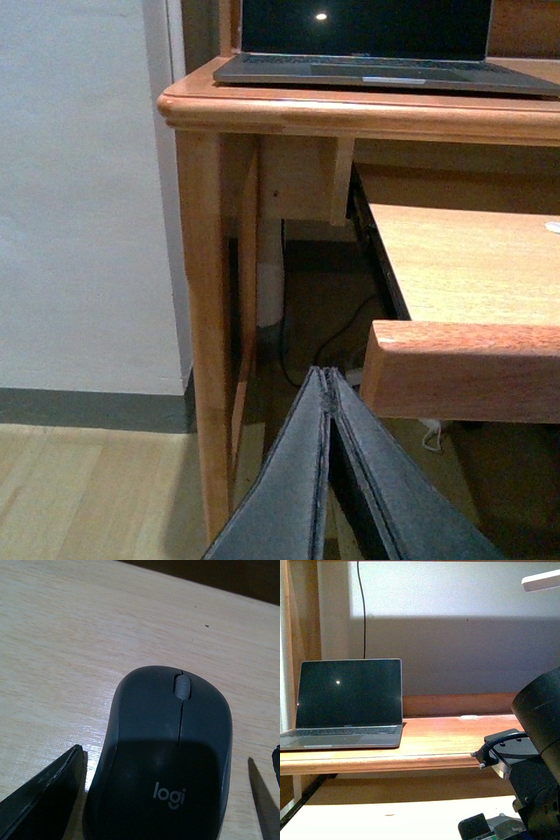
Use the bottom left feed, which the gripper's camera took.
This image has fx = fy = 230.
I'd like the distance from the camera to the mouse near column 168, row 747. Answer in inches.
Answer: Maybe 3.4 in.
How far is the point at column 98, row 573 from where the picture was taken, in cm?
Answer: Roughly 15.9 cm from the viewpoint.
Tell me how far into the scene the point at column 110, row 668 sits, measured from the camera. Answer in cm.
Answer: Around 13.4 cm.
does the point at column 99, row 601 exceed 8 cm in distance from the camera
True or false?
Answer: True
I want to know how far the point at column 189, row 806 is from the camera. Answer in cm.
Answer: Looks like 8.0 cm.
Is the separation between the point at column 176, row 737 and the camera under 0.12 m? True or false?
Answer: True
